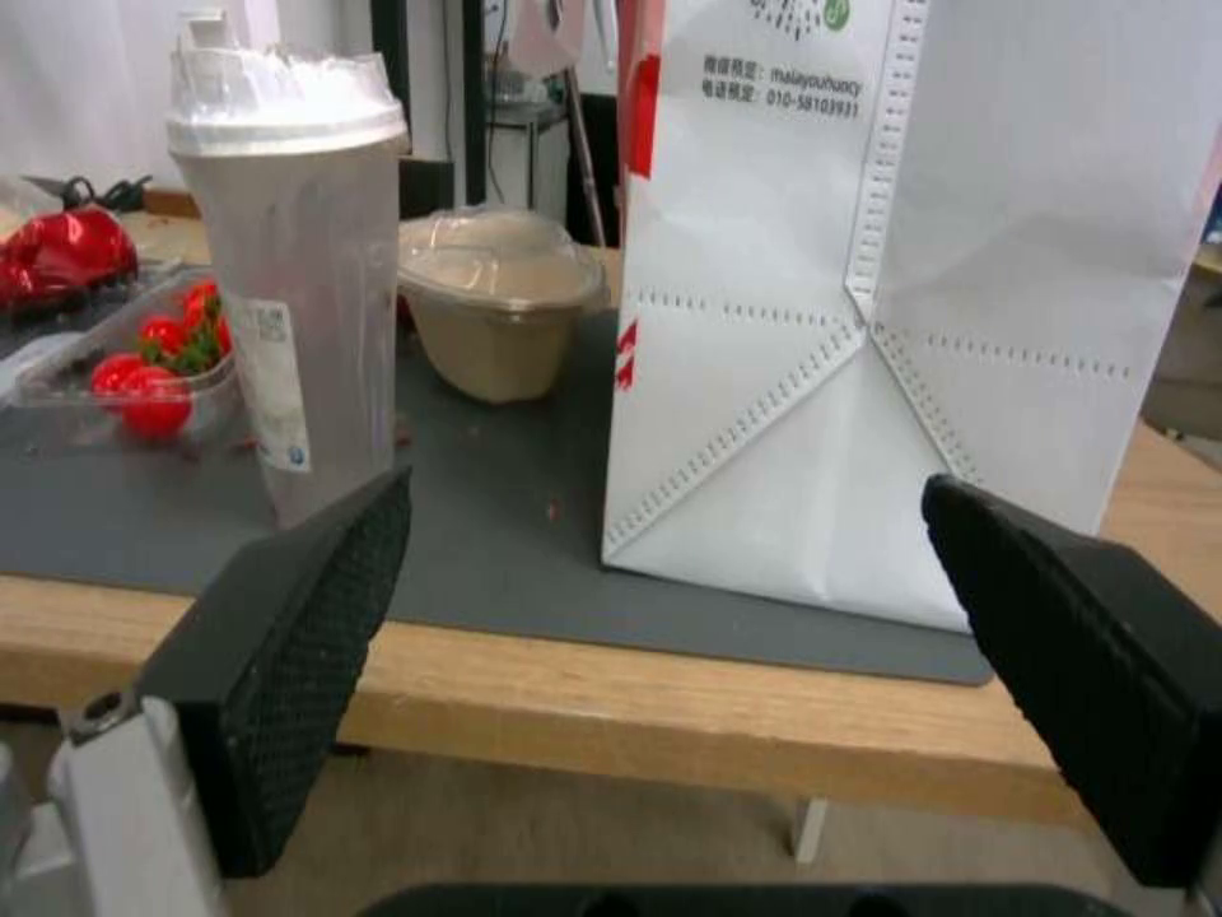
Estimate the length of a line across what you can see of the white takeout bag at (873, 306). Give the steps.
Actual size ~ 20.2 cm
Edge pixels: (623, 296), (1169, 318)
Size in pixels = sqrt((1169 - 623)**2 + (318 - 296)**2) = 546 px
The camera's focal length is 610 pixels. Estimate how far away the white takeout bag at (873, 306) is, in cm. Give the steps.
Distance from the camera = focal length * actual size / size in pixels = 610 * 20.2 / 546 = 22.6 cm
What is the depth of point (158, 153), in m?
0.780
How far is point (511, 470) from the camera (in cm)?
36.2
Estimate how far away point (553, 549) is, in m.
0.307
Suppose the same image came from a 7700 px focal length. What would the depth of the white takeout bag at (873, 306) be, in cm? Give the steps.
Distance from the camera = focal length * actual size / size in pixels = 7700 * 20.2 / 546 = 284.9 cm
